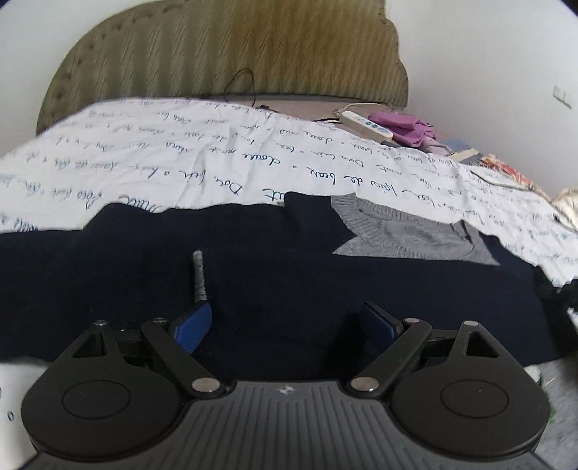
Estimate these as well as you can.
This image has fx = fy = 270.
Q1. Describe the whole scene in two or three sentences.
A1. A dark navy garment with some grey fabric showing near its top is spread across a bed with a white, dark-patterned cover. Two black gripper parts reach in from the bottom of the view. Behind the bed is a beige headboard, with a purple cloth and a few other small items lying near it.

Q2. Report the depth difference of the point at (457, 123) with respect to the dark navy garment @ (252, 274).
A2. about 1.360 meters

Q3. Say how far the dark navy garment @ (252, 274) is from the purple cloth @ (401, 126).
A3. about 0.823 meters

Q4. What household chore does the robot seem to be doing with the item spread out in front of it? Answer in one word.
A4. Folding

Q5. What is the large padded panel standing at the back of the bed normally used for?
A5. It is a headboard, normally used to support a person's back or pillows at the head of a bed.

Q6. I'd like the distance from the camera to the spot @ (365, 124).
A6. about 0.719 meters

